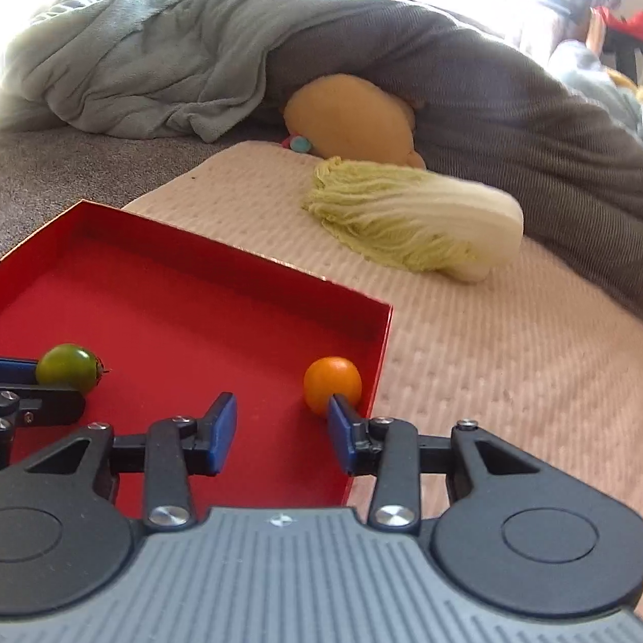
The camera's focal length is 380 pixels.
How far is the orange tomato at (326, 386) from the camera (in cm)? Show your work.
Actual span ≈ 3.0 cm
Endpoints: (302, 394), (360, 376)
Apparent span = √((360 − 302)² + (394 − 376)²) = 61 px
Distance = focal length × actual span / apparent span = 380 × 3.0 / 61 = 18.7 cm
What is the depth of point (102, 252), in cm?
26.3
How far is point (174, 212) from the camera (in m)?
0.32
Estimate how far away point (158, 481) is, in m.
0.07
